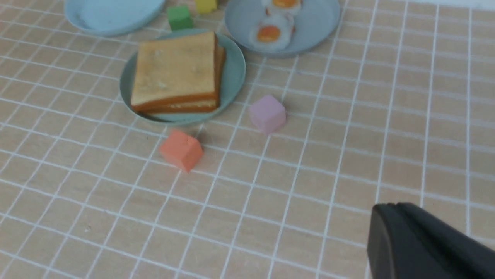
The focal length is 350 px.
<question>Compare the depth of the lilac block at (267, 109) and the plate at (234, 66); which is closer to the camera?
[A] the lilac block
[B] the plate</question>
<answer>[A]</answer>
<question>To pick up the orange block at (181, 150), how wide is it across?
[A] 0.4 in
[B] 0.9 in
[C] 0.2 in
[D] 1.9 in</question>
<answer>[D]</answer>
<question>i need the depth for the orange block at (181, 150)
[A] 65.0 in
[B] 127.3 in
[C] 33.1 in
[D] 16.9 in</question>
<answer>[D]</answer>
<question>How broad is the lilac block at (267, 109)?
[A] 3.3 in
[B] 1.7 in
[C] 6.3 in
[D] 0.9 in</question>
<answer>[B]</answer>
